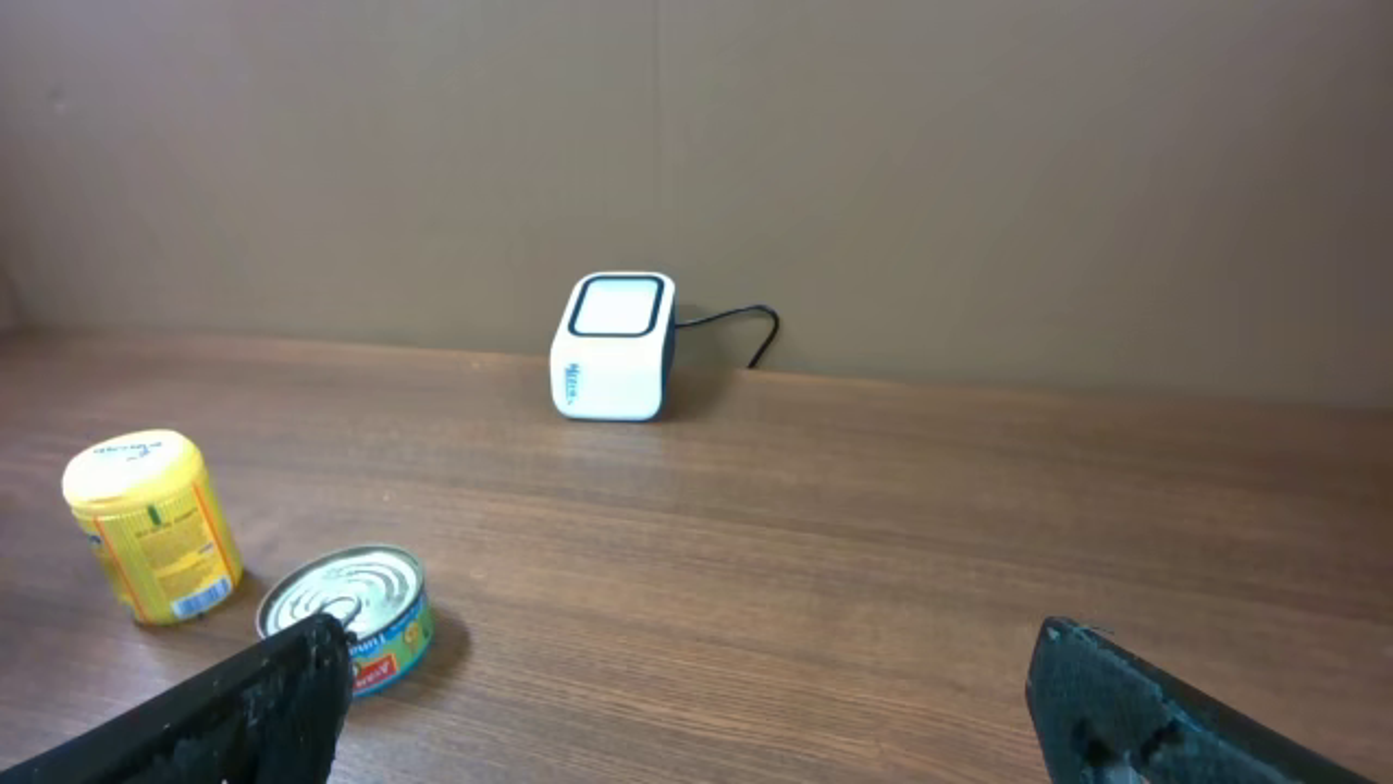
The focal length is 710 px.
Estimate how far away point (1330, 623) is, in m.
0.340
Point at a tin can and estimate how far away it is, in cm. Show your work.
Pixel: (138, 486)
Edge pixels: (113, 438), (201, 613)
Size in the image = sqrt((201 - 113)**2 + (613 - 438)**2) = 196 px
Actual size ~ 10.1 cm
Distance from the camera = focal length * actual size / size in the image = 710 * 10.1 / 196 = 36.6 cm
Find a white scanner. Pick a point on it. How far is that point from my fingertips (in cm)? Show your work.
Where the fingertips would meet: at (688, 648), depth ~ 9.5 cm
White scanner: at (612, 347), depth ~ 54.7 cm
Forward = object depth - fingertip depth = 54.7 - 9.5 = 45.2 cm
Right of the fingertips ~ -6.0 cm
Down from the fingertips ~ -6.7 cm
Distance = sqrt(forward**2 + right**2 + down**2) = sqrt(45.2**2 + (-6.0)**2 + (-6.7)**2) = 46.1 cm
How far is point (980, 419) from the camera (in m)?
0.543
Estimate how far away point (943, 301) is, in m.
0.593
